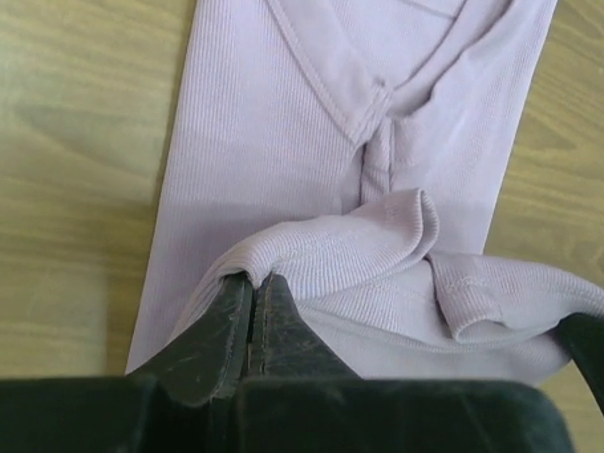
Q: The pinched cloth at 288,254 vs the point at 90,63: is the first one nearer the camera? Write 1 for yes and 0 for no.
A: 1
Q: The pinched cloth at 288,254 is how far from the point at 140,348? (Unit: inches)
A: Roughly 4.0 in in a straight line.
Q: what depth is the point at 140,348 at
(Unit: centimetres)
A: Depth: 21.9 cm.
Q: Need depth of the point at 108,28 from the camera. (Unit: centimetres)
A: That's 19.7 cm.
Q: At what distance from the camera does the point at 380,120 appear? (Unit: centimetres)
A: Maybe 25.2 cm.
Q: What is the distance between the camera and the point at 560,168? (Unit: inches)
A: About 13.5 in from the camera.
